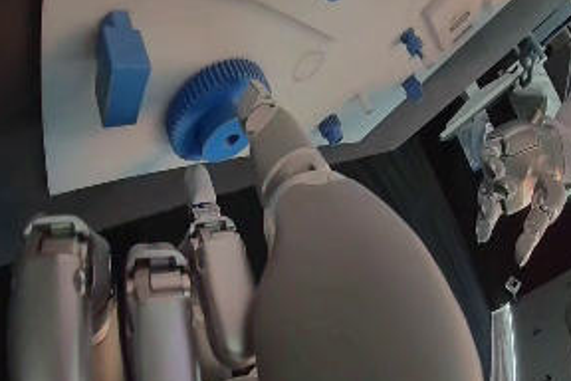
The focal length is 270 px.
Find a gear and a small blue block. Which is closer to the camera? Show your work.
Gear: pixel (215, 112), depth ≈ 12.2 cm
Small blue block: pixel (121, 66), depth ≈ 6.2 cm
Depths: 6.2 < 12.2
Answer: small blue block
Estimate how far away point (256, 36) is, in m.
0.115
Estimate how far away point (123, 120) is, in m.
0.077
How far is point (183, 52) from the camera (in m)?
0.100
